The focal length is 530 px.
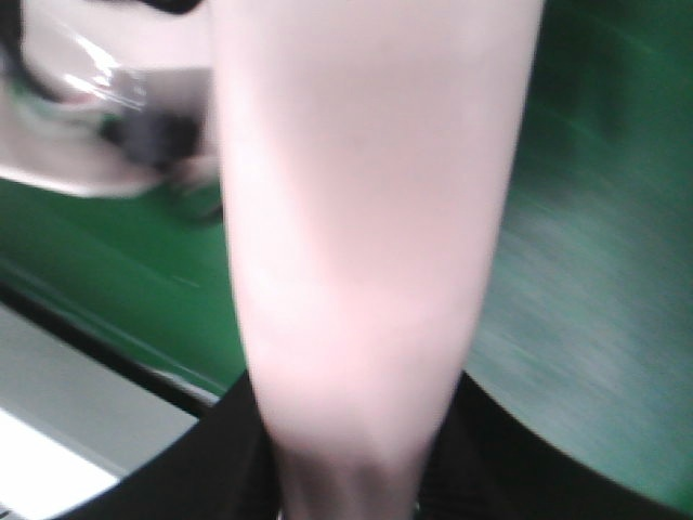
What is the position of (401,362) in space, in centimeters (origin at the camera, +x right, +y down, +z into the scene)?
(0.8, 1.9, 8.3)

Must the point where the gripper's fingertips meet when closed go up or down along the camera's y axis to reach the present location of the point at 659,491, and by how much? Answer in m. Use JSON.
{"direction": "down", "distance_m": 0.051}

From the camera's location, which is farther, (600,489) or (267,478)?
(267,478)

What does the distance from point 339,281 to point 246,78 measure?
0.031 meters

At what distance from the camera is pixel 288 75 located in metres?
0.070

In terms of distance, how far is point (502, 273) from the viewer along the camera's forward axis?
0.158m

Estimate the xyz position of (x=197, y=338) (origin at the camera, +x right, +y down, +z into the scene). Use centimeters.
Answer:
(-6.2, 4.0, 21.8)

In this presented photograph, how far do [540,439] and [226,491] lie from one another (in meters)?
0.044

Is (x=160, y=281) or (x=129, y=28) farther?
(x=160, y=281)

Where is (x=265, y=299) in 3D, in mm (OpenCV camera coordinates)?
(-13, 9, 84)

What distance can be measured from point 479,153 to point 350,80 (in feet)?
0.070

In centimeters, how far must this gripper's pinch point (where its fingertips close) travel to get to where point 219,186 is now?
9.4

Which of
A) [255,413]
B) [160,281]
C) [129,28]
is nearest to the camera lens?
[255,413]

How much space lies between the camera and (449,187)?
76mm

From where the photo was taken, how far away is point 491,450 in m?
0.074

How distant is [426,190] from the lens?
7.5 cm

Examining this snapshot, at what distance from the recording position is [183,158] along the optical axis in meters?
0.163

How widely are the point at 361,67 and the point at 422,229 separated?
0.078 feet

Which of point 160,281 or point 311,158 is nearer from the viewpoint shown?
point 311,158

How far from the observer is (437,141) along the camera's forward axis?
0.238ft

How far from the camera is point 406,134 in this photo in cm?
7.1

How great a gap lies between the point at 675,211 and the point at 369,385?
0.349 ft

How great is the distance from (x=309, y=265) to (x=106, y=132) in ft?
0.420

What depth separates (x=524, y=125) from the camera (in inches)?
5.46

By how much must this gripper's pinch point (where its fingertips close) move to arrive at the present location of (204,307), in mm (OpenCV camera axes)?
(-58, -4, 92)

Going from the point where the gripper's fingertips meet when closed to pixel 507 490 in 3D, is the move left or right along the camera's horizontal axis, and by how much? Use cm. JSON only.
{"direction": "right", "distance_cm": 1.8}

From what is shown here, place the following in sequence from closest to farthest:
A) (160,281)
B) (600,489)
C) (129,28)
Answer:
(600,489) < (129,28) < (160,281)
